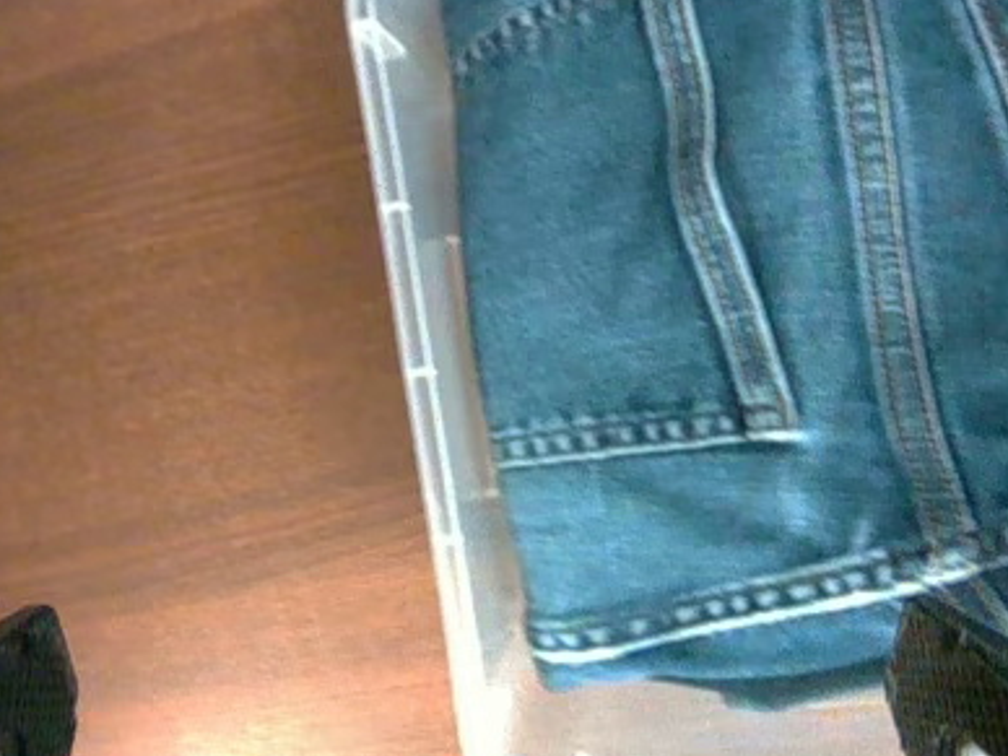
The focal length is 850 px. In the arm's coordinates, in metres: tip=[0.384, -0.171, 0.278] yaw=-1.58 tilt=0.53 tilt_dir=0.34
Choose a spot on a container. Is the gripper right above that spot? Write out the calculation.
Container: pixel (617, 749)
Going straight down, the gripper lands at: (588, 484)
Gap right in the image: about 0.008 m
Gap up in the image: about -0.087 m
Image right, in the arm's axes = (cos(yaw), sin(yaw)) = (cos(-1.58), sin(-1.58)) = (-0.009, -1.000)
Image up, in the arm's axes = (-sin(yaw), cos(yaw)) = (1.000, -0.009)
Move = gap right * image right + gap up * image up = 0.008 * (-0.009, -1.000) + (-0.087) * (1.000, -0.009) = (-0.087, -0.007) m
Target = tip + move = (0.384, -0.171) + (-0.087, -0.007) = (0.297, -0.178) m
Length of the move = sqrt((-0.087)^2 + (-0.007)^2) = 0.087 m
Lined up (within 0.02 m)? 0.087 >= 0.02, so no
